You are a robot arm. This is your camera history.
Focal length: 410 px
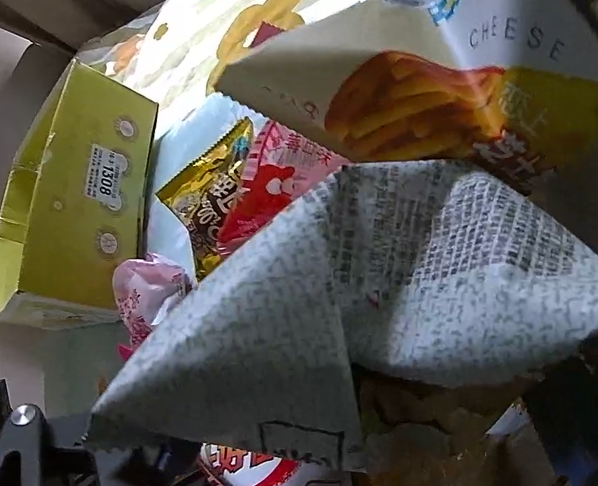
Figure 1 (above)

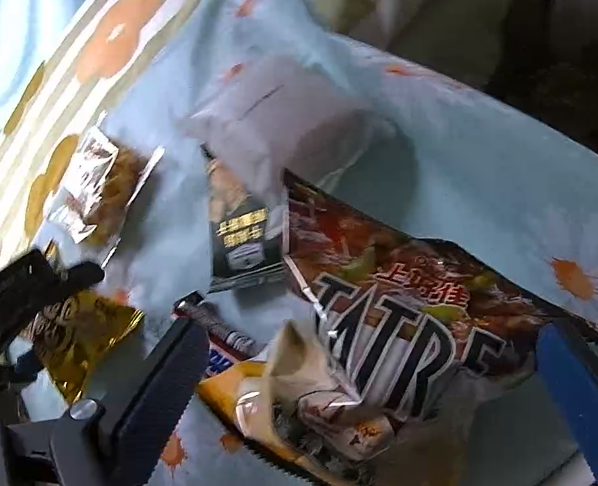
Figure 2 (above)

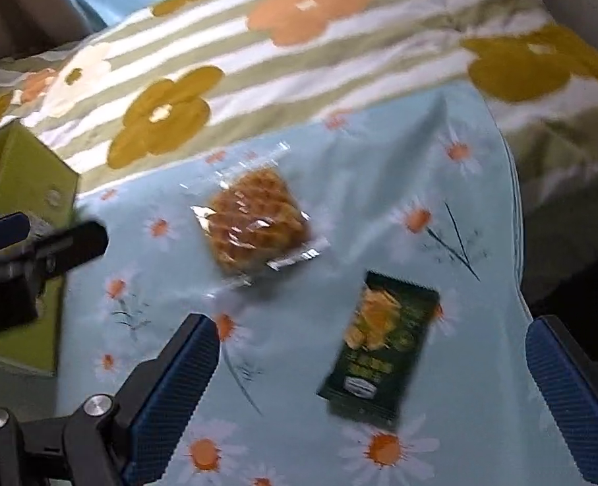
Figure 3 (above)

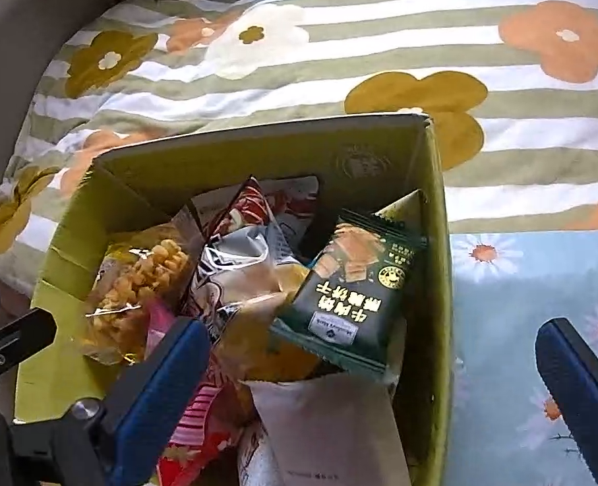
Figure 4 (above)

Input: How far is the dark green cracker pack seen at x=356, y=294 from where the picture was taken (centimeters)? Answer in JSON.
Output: {"value_cm": 19.3}
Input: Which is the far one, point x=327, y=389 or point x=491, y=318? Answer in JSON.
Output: {"value": "point x=491, y=318"}
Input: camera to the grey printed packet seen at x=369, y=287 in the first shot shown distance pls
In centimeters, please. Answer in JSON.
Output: {"value_cm": 7.6}
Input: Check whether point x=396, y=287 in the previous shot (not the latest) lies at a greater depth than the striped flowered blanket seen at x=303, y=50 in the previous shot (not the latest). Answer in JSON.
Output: {"value": false}
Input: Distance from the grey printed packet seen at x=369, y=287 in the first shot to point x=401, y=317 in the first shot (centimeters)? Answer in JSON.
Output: {"value_cm": 0.8}
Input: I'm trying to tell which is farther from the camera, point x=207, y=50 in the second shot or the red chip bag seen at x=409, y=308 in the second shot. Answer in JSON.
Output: {"value": "point x=207, y=50 in the second shot"}
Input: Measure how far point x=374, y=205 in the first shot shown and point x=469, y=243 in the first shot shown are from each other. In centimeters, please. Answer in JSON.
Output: {"value_cm": 1.9}
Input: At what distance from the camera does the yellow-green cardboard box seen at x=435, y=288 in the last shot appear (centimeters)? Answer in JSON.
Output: {"value_cm": 19.5}
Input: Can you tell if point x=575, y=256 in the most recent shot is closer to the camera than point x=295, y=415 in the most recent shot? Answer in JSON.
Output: {"value": false}
